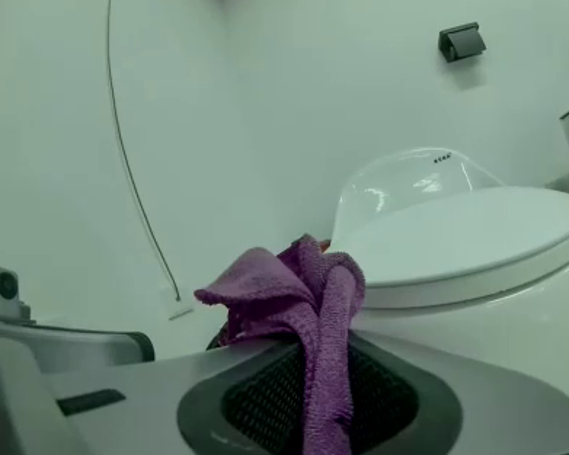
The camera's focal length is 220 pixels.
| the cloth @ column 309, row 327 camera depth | 0.09 m. |
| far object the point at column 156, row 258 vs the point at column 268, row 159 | The point at column 268, row 159. |
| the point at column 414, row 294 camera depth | 0.12 m. |
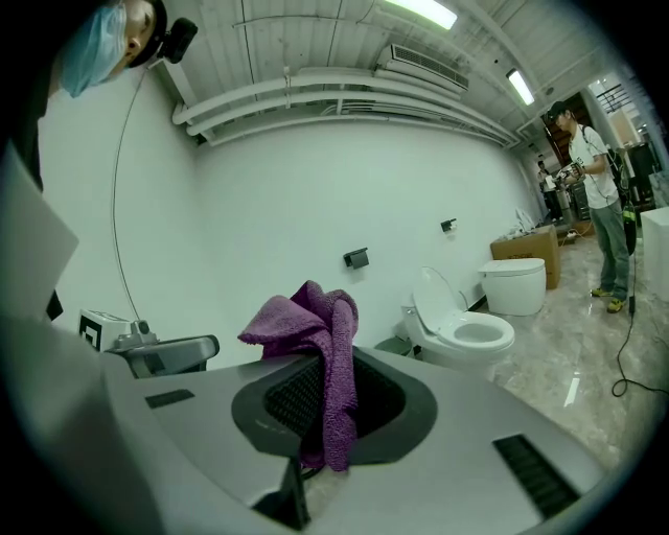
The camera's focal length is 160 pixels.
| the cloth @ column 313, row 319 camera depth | 0.10 m. |
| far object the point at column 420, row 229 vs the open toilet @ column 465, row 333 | The point at column 420, row 229. |
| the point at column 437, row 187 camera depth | 1.53 m. |
